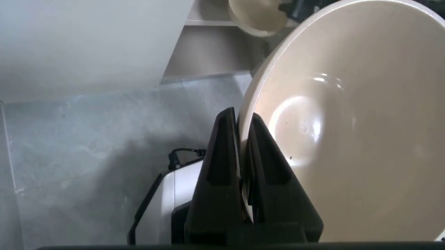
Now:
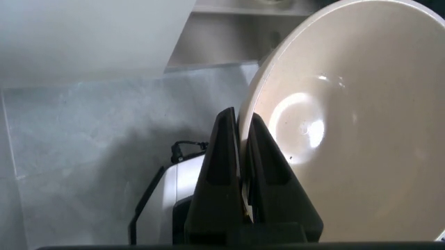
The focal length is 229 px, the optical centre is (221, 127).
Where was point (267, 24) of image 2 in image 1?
[257, 36]
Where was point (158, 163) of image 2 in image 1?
[156, 173]
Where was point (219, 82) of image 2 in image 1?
[214, 92]
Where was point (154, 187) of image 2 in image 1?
[152, 194]
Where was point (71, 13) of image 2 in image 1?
[72, 28]
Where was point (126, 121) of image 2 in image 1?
[124, 132]
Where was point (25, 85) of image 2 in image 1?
[25, 99]
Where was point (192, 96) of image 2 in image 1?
[188, 106]
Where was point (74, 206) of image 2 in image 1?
[73, 218]
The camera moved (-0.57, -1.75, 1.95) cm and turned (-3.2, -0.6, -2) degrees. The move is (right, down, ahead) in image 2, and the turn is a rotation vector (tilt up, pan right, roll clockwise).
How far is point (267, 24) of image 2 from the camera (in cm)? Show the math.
In image 1: (257, 36)
Lens distortion: small
Corrected for the turn = (257, 36) rotated by (3.2, 0.6, 2) degrees = (264, 22)
Parallax in x = 264 - 267 = -3 px, too small to triangulate
Depth ≈ 79.6 cm
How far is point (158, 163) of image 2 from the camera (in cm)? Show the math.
In image 1: (156, 173)
Lens distortion: small
Corrected for the turn = (156, 173) rotated by (3.2, 0.6, 2) degrees = (158, 157)
Parallax in y = 157 - 163 = -6 px, too small to triangulate
Depth ≈ 76.7 cm
